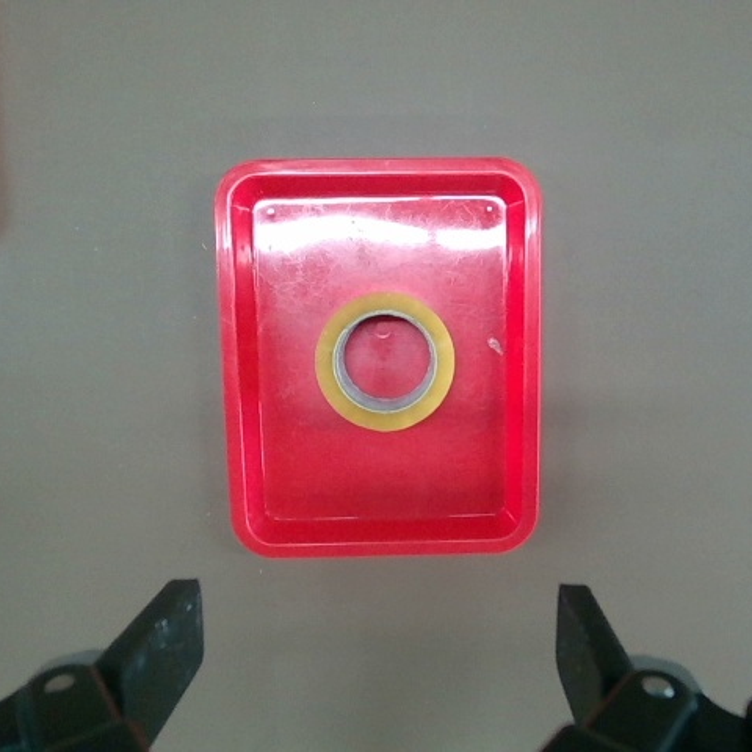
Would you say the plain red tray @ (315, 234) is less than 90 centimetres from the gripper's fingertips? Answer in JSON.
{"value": true}
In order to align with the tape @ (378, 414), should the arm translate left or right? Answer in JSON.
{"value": "left"}
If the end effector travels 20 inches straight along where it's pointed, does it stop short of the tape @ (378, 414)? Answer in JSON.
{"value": false}
